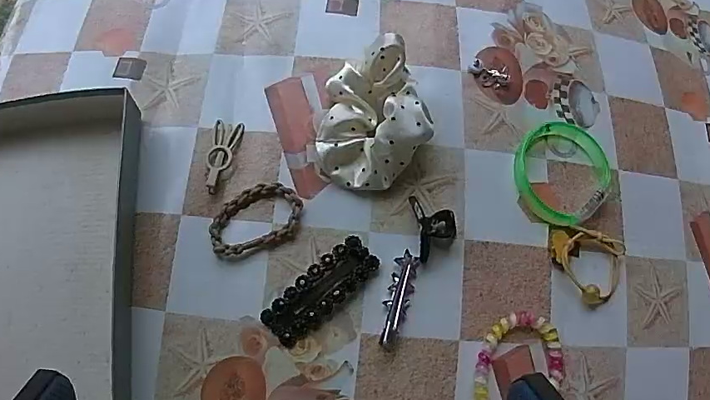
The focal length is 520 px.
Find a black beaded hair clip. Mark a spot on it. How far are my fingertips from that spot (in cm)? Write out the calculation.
Where the fingertips would meet: at (287, 361), depth ≈ 13.1 cm
Black beaded hair clip: at (316, 295), depth ≈ 32.1 cm
Forward = object depth − fingertip depth = 32.1 − 13.1 = 19.0 cm
Right of the fingertips ≈ 1.8 cm
Down from the fingertips ≈ 0.8 cm
Distance = √(forward² + right² + down²) = √(19.0² + 1.8² + 0.8²) = 19.1 cm
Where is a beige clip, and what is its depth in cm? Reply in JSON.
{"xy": [224, 148], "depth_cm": 35.5}
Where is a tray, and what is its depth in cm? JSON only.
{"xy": [12, 238], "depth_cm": 34.5}
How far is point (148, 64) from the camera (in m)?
0.385
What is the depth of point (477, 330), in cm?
31.1
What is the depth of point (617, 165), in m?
0.334
